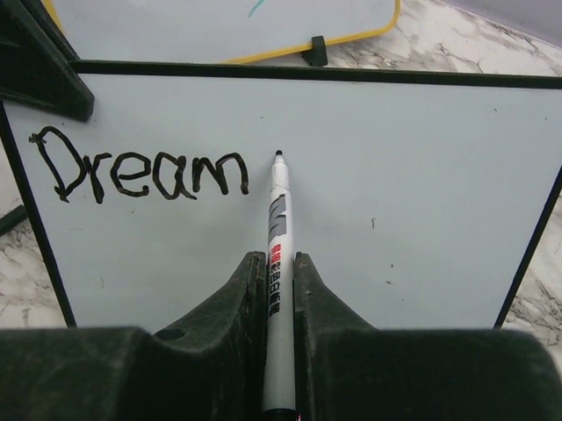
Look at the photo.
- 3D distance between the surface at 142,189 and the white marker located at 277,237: 0.091 meters
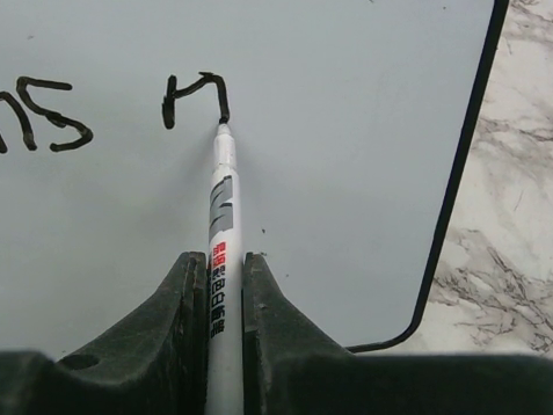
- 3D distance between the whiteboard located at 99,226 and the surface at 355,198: 0.110 meters
